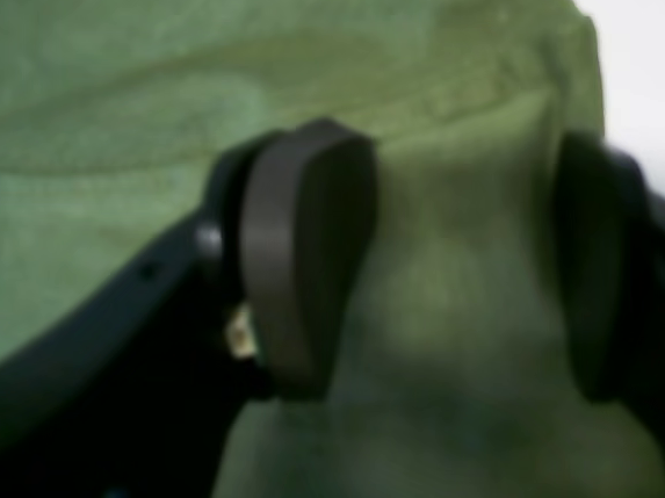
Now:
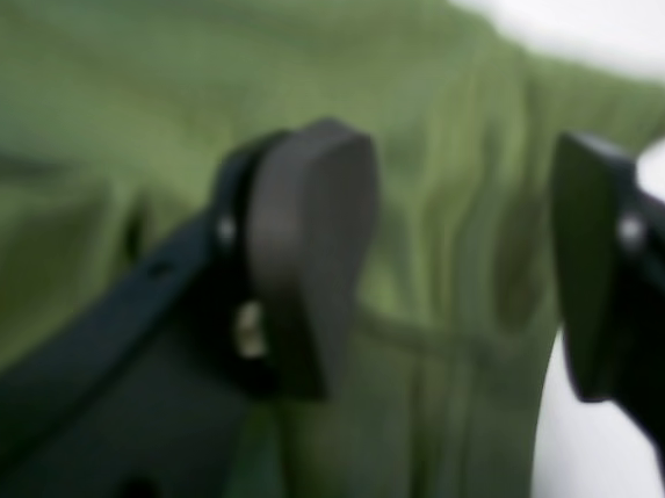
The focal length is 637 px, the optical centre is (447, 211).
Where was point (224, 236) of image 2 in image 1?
on the gripper
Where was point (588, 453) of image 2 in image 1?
out of view
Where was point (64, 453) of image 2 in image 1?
on the gripper
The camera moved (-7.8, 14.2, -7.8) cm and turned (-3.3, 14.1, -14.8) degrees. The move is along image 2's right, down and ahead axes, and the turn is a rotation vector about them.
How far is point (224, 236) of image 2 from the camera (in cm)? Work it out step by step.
In image 1: it moves with the camera, so can't triangulate
Depth by eye: about 8.4 cm
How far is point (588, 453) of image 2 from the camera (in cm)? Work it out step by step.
In image 1: out of view, so can't triangulate
Depth by eye: about 20.0 cm
